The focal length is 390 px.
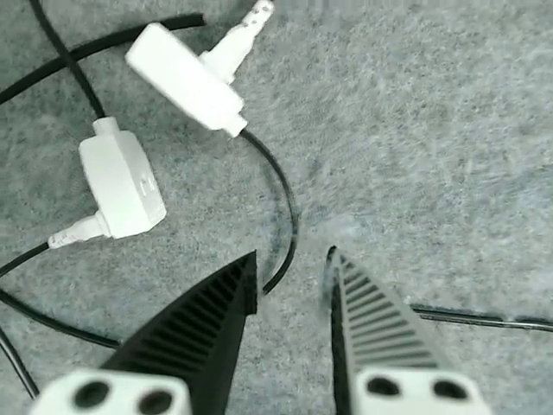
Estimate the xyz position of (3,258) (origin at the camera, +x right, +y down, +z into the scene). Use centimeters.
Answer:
(-15.8, 2.9, 22.6)

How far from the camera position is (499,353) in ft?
0.69

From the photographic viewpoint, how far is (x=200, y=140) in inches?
7.69

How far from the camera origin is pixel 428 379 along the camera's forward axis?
0.07 m

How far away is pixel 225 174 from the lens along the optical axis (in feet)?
0.65

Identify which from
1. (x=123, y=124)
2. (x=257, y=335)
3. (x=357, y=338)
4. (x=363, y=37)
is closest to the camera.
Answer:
(x=357, y=338)

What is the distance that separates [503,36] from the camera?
0.17 metres

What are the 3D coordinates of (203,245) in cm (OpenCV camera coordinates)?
(-4.0, 2.0, 21.1)

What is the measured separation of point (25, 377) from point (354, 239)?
0.727 feet

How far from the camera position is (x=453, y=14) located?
0.17m

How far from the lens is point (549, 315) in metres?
0.20

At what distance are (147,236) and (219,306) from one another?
0.12 metres

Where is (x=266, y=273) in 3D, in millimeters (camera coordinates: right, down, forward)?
(-5, 36, 212)

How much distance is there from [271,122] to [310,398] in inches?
6.27

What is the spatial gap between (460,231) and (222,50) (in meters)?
0.14

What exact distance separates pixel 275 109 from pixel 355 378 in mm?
138

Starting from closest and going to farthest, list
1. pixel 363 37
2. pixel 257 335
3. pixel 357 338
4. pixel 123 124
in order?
1. pixel 357 338
2. pixel 363 37
3. pixel 123 124
4. pixel 257 335

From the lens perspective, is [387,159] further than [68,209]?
No

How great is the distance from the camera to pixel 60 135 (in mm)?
202

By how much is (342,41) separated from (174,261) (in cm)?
14.0

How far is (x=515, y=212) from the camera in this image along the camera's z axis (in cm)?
18.9

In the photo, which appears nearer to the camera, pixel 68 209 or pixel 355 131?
pixel 355 131

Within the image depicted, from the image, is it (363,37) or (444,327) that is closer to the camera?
(363,37)
